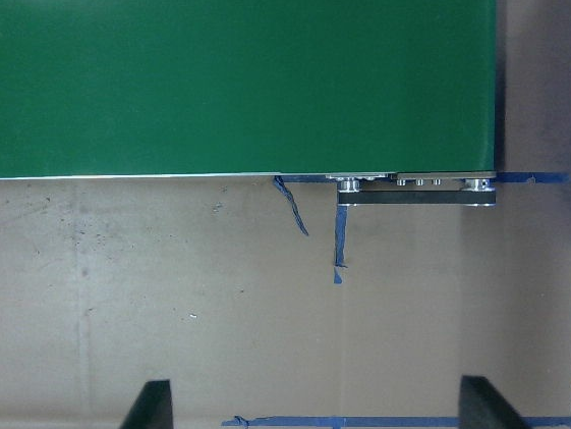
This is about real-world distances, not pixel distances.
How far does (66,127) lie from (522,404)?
0.488 meters

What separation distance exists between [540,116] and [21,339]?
53.9 centimetres

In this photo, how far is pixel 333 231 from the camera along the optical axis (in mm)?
451

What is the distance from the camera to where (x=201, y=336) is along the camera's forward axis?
1.502 feet

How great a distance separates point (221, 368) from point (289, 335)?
7.4 centimetres

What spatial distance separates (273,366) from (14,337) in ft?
0.833

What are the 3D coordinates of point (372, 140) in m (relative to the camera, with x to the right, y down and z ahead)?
(0.068, -0.059, 0.375)

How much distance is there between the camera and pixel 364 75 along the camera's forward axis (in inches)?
14.65

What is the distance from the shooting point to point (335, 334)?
18.07 inches

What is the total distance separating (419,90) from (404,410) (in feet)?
0.997

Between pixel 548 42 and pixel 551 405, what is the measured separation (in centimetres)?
34.7

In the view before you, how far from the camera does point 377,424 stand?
0.466 m

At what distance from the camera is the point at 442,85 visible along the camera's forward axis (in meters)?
0.373

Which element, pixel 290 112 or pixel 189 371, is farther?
pixel 189 371

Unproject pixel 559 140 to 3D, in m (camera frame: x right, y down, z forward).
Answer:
(0.256, -0.069, 0.446)

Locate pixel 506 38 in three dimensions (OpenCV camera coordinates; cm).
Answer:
(20.2, -16.2, 43.7)

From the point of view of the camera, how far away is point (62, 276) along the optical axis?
45.2 cm

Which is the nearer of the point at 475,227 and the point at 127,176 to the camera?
the point at 127,176

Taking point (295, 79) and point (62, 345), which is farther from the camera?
point (62, 345)

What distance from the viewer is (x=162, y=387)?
139 mm

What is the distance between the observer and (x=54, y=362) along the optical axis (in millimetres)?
458
